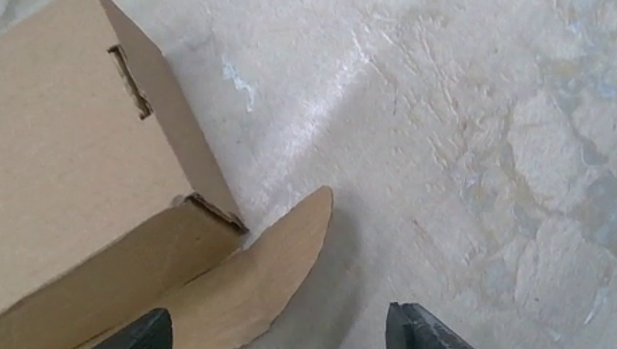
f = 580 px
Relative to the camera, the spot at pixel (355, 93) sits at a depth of 0.223 m.
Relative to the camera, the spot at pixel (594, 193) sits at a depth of 0.191 m.
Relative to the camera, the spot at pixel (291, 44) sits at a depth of 0.237 m.
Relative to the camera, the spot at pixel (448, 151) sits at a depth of 0.207 m.
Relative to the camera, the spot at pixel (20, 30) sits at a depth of 0.199 m.
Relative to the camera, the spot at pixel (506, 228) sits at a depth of 0.193 m.
